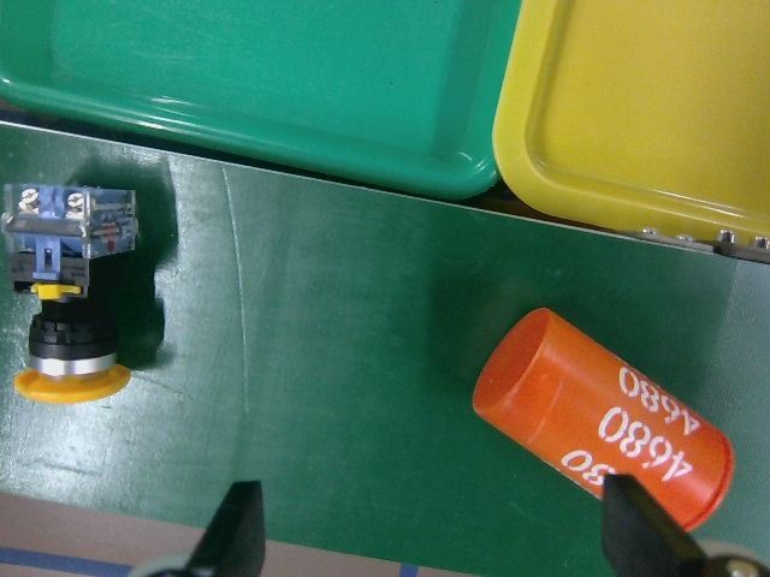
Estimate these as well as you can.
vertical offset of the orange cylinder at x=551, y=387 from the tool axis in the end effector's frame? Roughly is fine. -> 22 millimeters up
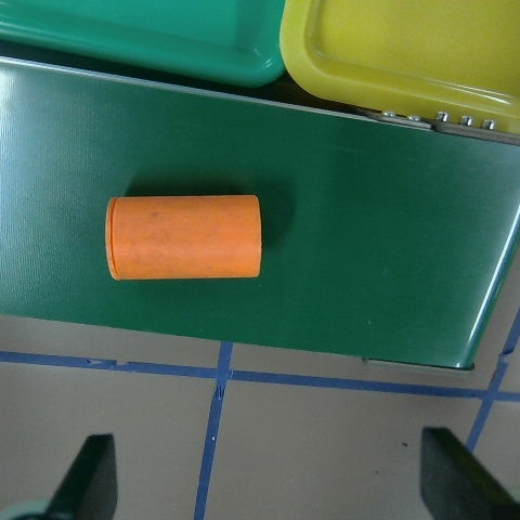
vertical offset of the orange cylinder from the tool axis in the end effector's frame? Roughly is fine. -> 58 millimeters up
